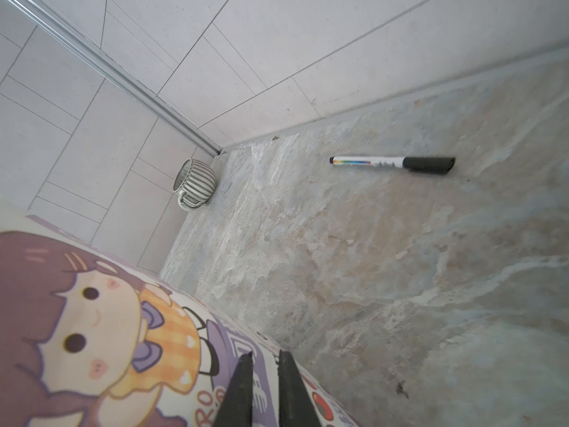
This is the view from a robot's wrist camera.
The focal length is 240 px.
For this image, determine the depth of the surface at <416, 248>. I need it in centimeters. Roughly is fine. approx. 22 cm
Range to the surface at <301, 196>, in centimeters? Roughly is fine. approx. 36 cm
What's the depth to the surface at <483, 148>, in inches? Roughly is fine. approx. 9 in
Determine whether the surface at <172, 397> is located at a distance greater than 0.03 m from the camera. yes
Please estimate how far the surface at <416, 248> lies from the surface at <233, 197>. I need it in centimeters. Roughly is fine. approx. 37 cm
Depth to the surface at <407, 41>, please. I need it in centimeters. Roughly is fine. approx. 29 cm
